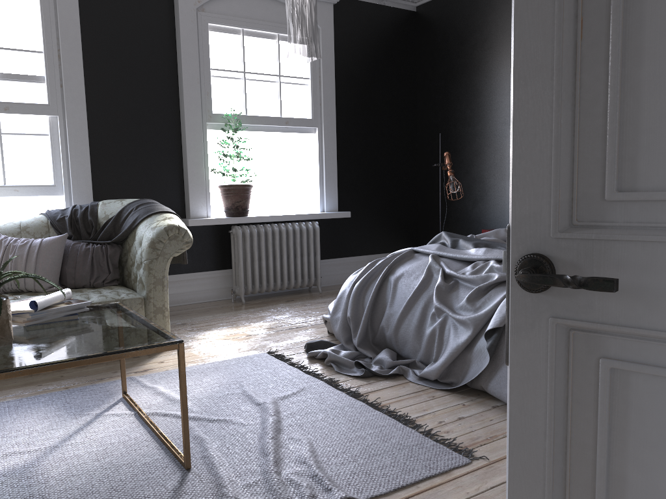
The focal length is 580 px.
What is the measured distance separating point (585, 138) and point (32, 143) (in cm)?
529

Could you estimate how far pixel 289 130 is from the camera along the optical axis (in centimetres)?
660

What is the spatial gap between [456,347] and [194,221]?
11.2 ft

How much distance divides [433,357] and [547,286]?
2432 millimetres

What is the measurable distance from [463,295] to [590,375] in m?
2.41

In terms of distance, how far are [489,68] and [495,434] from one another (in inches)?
198

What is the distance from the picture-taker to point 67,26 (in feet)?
17.0

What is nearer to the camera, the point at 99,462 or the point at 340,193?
the point at 99,462

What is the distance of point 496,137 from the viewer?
21.7 ft

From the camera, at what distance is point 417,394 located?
3.27m

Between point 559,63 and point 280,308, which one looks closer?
point 559,63

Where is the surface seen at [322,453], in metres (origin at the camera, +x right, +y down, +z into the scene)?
(-0.05, 0.85, 2.56)

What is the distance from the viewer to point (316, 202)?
691cm

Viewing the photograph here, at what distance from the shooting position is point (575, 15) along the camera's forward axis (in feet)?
3.47

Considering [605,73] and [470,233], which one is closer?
[605,73]

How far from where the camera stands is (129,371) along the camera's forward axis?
3.85 metres

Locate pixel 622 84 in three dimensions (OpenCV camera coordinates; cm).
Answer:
(51, -31, 102)

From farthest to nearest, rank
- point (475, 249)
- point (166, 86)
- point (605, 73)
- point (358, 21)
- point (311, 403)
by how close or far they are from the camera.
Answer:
point (358, 21)
point (166, 86)
point (475, 249)
point (311, 403)
point (605, 73)

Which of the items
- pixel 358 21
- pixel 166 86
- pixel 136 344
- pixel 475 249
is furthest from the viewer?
pixel 358 21

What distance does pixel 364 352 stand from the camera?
3844 mm

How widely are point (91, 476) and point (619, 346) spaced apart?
2159 mm

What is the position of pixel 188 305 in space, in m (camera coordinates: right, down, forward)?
(-1.52, 0.47, 6.06)

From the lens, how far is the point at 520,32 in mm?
1108
